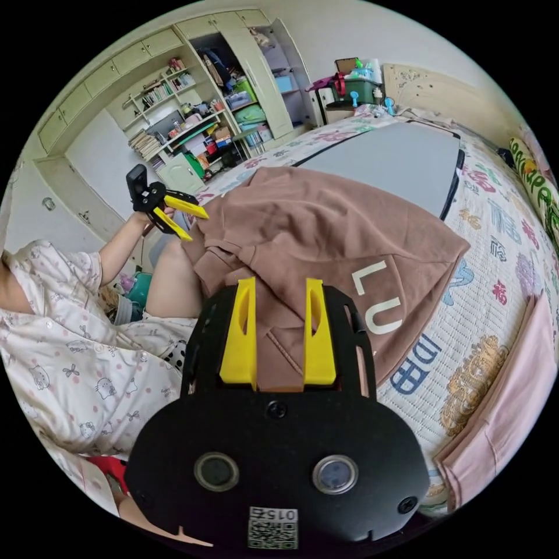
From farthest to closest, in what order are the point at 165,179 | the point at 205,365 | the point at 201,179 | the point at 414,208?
1. the point at 201,179
2. the point at 165,179
3. the point at 414,208
4. the point at 205,365

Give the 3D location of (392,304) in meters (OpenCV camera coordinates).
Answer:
(0.167, 0.031, 0.208)

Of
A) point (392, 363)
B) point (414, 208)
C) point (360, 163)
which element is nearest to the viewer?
point (392, 363)

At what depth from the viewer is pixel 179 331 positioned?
1.579 ft

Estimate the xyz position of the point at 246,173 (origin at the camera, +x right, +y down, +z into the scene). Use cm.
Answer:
(-18.6, -59.9, 76.3)

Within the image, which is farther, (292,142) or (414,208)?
(292,142)

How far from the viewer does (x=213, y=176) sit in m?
2.81

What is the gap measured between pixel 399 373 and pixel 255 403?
10.72 inches

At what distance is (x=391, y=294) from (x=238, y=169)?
1035mm

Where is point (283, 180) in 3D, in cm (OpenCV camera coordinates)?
(1.1, -36.8, 52.1)

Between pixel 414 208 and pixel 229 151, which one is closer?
pixel 414 208

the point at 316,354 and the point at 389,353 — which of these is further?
the point at 389,353

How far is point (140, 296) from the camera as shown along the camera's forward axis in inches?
49.27

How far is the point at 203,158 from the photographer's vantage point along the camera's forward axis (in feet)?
7.52

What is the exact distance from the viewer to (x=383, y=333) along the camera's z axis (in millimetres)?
198

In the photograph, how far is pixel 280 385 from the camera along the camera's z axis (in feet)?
0.78

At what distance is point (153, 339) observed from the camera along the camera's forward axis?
0.39 meters

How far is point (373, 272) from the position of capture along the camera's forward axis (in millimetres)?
238

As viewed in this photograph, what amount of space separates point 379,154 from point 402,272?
0.56 meters

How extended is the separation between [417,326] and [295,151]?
3.140ft

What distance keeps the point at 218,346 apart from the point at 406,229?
400 mm

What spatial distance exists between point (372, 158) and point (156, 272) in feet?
3.07

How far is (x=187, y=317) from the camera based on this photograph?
53.7cm
